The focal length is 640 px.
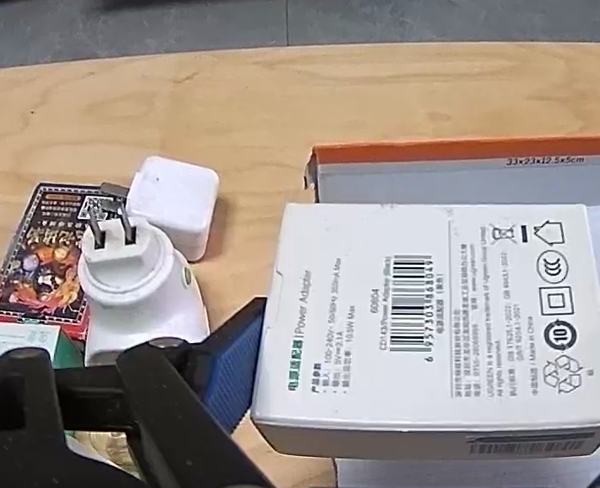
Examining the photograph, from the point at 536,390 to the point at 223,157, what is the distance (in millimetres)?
268

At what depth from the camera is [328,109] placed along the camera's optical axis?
1.251ft

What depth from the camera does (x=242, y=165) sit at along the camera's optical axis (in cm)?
35.6

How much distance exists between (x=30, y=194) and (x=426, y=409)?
300mm

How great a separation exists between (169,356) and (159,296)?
138mm

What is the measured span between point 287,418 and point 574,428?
0.057 metres

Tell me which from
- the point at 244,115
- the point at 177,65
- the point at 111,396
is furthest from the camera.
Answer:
the point at 177,65

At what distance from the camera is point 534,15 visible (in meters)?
1.113

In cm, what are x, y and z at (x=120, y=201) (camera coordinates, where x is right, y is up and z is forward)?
(-9.2, 1.9, 31.8)

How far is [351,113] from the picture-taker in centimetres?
37.7

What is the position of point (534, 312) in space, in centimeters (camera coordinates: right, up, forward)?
(4.9, -1.5, 13.0)

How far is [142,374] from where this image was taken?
0.097 metres

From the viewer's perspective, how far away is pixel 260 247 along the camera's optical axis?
1.046 feet

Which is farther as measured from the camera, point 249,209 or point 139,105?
point 139,105

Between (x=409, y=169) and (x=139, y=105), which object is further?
(x=139, y=105)

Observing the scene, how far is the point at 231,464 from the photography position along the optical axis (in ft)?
0.243

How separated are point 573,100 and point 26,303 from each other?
0.337 meters

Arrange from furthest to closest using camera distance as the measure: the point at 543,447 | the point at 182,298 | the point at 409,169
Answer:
the point at 409,169, the point at 182,298, the point at 543,447

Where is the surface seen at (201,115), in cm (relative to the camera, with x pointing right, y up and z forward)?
(-6.1, 7.6, 38.5)

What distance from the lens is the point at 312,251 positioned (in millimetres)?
148

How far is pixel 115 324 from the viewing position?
245mm

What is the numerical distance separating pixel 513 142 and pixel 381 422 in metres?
0.197
